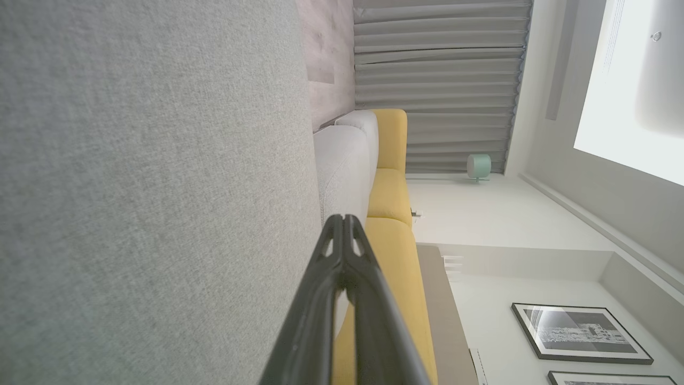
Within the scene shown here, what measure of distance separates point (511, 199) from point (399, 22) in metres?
2.447

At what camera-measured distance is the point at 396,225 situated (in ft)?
5.470

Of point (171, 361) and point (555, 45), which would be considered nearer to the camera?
point (171, 361)

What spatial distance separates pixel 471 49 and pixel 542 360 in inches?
128.18

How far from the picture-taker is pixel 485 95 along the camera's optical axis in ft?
10.628

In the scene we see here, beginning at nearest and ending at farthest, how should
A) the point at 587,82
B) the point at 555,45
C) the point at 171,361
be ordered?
the point at 171,361
the point at 587,82
the point at 555,45

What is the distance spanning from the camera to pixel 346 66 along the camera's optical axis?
269.3cm

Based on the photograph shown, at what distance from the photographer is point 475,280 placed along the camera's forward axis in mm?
1944

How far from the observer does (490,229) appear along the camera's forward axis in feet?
7.107

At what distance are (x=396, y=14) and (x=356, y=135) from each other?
2645mm

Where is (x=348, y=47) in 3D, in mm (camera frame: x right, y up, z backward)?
(70, 1681, -2785)

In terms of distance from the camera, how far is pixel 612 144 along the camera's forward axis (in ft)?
6.653

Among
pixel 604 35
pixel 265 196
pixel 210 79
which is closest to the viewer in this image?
pixel 210 79

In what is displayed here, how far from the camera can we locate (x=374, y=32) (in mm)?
3177

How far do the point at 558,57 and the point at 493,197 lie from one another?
1.682 metres

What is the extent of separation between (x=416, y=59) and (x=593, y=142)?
208.2 cm

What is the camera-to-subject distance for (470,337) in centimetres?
147.0

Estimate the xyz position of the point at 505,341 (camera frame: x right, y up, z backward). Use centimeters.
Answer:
(91.4, -77.5, -141.7)

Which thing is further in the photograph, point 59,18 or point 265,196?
point 265,196

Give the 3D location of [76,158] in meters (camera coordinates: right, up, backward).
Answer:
(-0.102, 0.017, -0.096)

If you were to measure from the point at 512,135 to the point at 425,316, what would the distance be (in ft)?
10.522

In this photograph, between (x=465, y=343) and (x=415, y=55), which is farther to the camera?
(x=415, y=55)

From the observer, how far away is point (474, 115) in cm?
335.6
